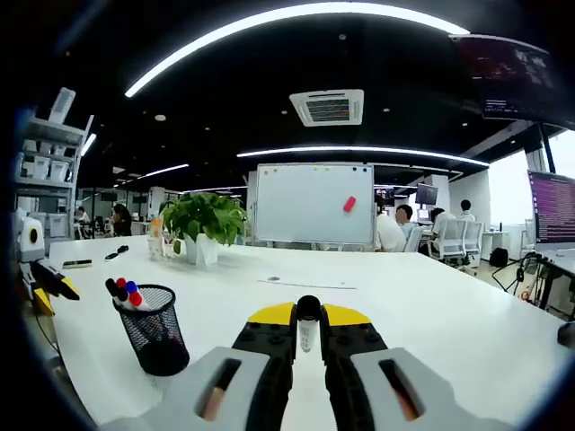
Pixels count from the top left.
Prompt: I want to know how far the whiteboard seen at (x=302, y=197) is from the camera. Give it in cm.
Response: It's about 140.4 centimeters away.

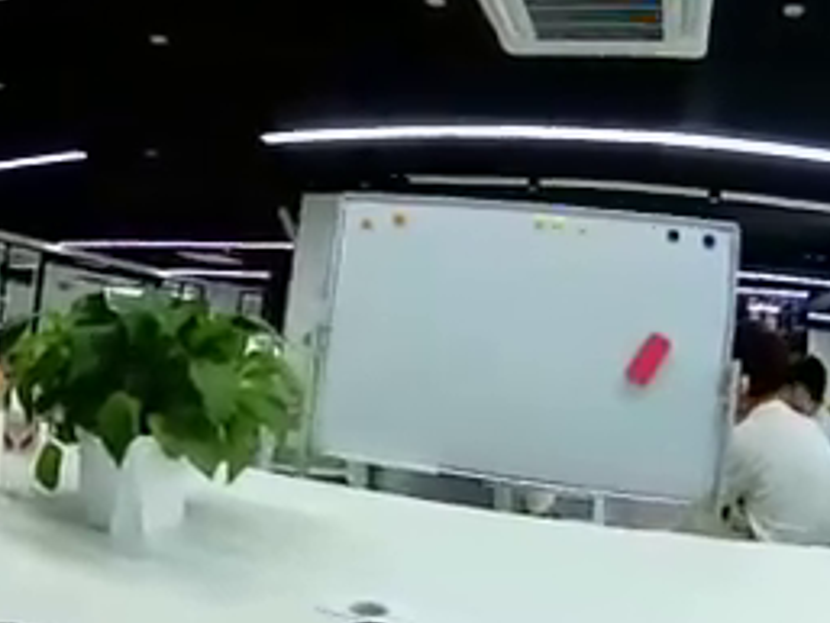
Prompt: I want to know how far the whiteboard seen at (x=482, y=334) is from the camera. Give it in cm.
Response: It's about 143.9 centimeters away.

